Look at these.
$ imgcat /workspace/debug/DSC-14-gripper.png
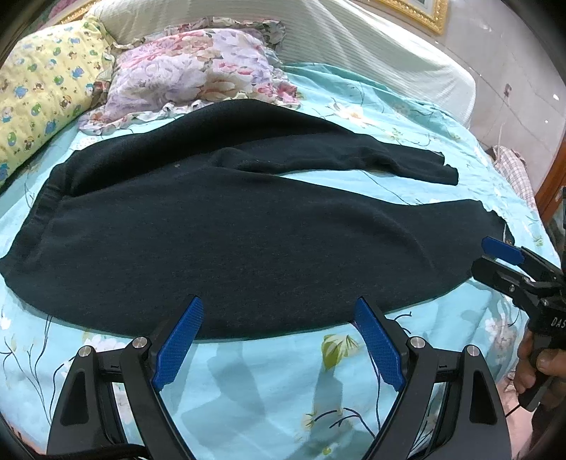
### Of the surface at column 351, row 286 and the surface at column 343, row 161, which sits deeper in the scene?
surface at column 343, row 161

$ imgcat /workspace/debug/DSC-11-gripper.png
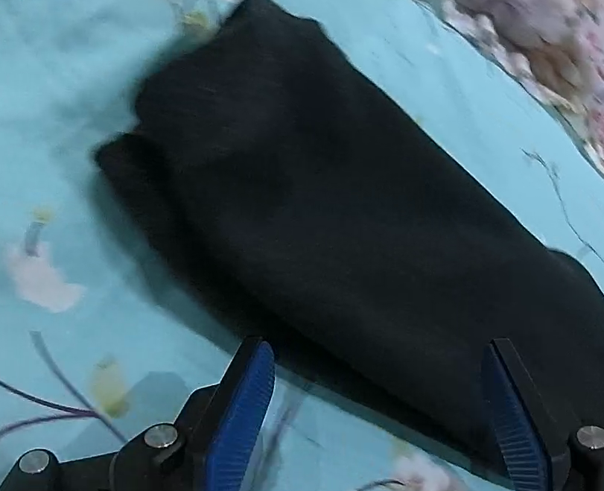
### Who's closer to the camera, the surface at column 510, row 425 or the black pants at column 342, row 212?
surface at column 510, row 425

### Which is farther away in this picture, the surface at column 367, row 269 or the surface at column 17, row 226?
surface at column 367, row 269

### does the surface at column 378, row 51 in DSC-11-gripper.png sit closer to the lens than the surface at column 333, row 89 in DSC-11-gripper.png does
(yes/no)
no

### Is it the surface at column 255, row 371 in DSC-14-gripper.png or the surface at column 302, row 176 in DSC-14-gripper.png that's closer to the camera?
surface at column 255, row 371 in DSC-14-gripper.png

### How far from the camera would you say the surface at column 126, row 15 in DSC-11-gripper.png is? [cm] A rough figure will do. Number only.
17

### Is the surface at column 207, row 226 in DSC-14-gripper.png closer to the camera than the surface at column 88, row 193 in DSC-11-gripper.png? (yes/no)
no

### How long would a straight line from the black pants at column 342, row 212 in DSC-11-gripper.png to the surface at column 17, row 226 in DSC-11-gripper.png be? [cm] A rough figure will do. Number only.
12

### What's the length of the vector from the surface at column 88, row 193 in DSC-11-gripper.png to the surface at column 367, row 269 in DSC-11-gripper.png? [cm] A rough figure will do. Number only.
10

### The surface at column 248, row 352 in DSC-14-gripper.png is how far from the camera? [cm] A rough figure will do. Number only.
14

